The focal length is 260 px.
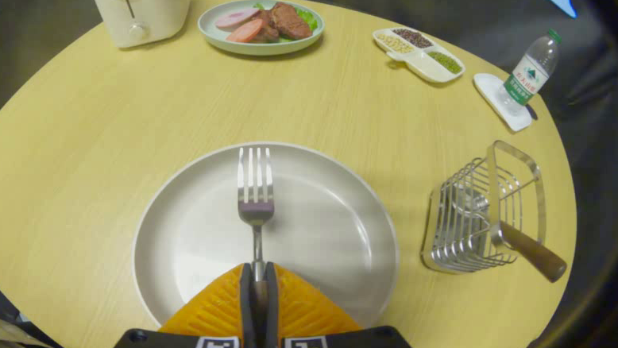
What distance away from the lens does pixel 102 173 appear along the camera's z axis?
0.723 feet

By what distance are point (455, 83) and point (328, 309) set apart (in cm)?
46.0

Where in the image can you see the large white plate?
[194, 242]

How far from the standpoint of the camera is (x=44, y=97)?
25.8cm

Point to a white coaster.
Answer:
(499, 98)

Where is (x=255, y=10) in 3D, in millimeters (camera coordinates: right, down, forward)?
(-81, -336, 374)

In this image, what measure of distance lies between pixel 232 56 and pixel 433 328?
0.468 m

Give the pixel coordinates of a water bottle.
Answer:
(531,71)

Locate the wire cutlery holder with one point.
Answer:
[467, 226]

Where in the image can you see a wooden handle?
[531,251]

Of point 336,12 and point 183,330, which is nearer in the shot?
point 183,330

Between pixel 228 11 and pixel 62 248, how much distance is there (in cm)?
51.6

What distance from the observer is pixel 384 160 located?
279 millimetres

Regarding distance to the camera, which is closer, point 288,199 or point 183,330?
point 183,330

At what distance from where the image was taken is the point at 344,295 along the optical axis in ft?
0.635

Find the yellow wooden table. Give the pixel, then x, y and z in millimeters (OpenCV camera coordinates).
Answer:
[82, 131], at (-293, -63, 242)

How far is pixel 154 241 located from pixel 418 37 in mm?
584

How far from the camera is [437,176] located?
0.278 m

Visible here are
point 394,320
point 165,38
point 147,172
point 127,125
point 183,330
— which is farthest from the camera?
point 165,38

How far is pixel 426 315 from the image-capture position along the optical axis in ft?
0.647

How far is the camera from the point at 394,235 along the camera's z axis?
0.204 m

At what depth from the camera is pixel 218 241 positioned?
0.204m

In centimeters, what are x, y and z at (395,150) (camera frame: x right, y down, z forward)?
(10.0, -3.0, 28.8)
